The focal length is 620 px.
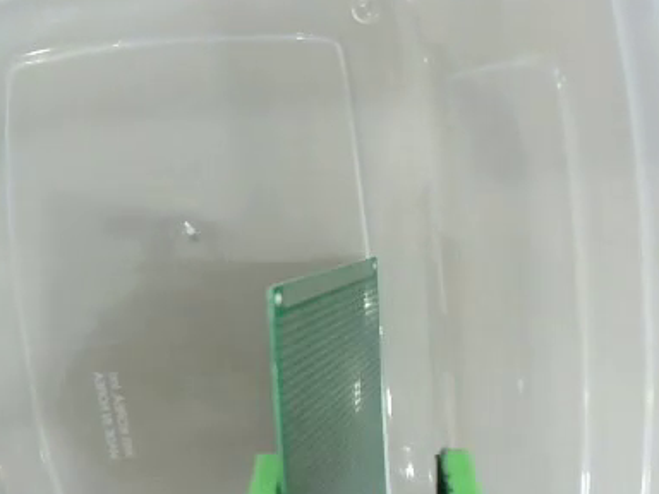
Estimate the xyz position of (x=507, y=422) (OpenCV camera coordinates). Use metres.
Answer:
(0.069, 0.068, 0.228)

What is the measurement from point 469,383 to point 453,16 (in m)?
0.136

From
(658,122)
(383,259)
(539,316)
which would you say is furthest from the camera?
(539,316)

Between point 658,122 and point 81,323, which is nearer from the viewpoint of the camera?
point 658,122

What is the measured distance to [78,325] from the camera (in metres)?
0.183

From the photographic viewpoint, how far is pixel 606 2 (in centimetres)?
13.3

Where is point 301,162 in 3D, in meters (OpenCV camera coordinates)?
(-0.009, -0.028, 0.201)

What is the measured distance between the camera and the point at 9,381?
176 mm

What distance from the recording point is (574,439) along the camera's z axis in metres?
0.239

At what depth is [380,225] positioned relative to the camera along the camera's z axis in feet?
0.684

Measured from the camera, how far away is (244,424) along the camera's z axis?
19.7 cm

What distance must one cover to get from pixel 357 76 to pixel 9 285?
132 mm

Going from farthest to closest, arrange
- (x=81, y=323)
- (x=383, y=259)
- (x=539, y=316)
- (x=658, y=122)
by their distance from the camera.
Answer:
(x=539, y=316) → (x=383, y=259) → (x=81, y=323) → (x=658, y=122)

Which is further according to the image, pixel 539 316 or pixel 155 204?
pixel 539 316

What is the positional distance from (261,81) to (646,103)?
118 mm

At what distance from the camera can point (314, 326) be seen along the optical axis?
0.146 metres

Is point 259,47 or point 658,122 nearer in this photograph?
point 658,122

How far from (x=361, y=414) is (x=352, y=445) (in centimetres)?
1.2

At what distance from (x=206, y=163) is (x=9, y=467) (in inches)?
4.69

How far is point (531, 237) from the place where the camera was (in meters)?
0.229

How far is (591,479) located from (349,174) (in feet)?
0.559

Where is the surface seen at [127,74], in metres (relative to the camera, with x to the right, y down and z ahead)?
(-0.064, -0.055, 0.184)

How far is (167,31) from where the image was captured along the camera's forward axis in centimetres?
18.7
